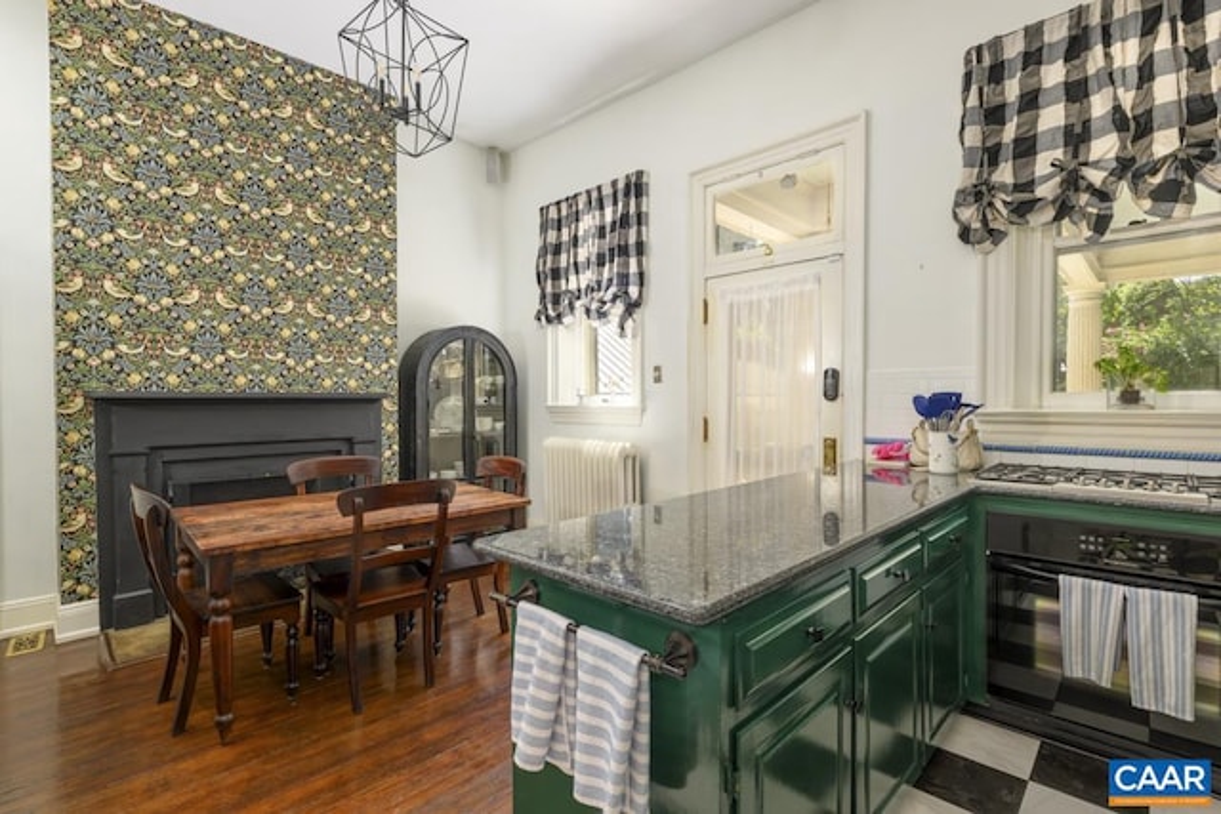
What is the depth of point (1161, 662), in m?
1.782
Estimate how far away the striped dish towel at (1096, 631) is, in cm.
190.1
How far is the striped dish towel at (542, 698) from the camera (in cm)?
119.0
